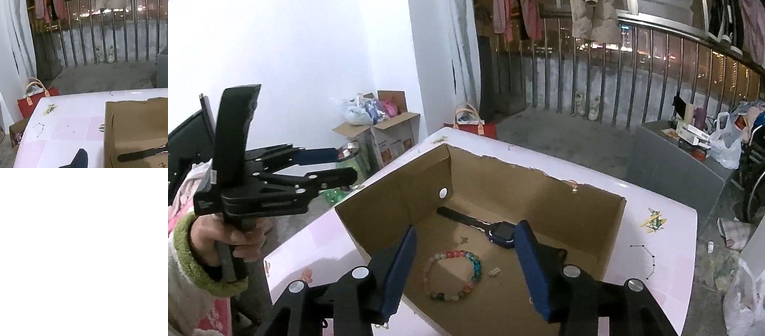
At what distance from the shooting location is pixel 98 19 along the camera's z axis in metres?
2.095

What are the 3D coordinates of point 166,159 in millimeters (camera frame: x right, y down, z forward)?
(160, 151, 268)

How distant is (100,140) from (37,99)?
972 mm

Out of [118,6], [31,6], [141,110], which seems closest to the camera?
[141,110]

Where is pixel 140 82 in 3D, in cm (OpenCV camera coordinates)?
(59.4, -2.6, 164.4)

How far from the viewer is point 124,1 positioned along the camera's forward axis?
1.577m

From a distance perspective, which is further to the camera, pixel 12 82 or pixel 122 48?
pixel 122 48

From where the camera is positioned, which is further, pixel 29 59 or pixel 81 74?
pixel 81 74

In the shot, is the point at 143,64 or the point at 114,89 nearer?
the point at 114,89

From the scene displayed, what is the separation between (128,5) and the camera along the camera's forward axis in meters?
1.931

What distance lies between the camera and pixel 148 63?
2.082 metres

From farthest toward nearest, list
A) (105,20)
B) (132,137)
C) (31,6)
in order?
(105,20)
(31,6)
(132,137)

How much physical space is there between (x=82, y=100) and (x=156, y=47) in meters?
1.890

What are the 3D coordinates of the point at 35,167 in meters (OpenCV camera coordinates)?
(-0.125, 0.184, 0.334)

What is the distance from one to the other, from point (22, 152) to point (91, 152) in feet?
0.640

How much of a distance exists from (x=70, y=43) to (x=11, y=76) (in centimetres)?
127.2

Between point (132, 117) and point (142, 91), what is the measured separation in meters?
0.248

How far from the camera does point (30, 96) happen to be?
4.122ft

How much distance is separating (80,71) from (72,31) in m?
0.587

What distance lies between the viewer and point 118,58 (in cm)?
226.9

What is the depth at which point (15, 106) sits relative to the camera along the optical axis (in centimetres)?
123.8

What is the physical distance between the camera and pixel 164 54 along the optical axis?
1.104m

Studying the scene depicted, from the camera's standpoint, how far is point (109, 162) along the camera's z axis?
214 mm
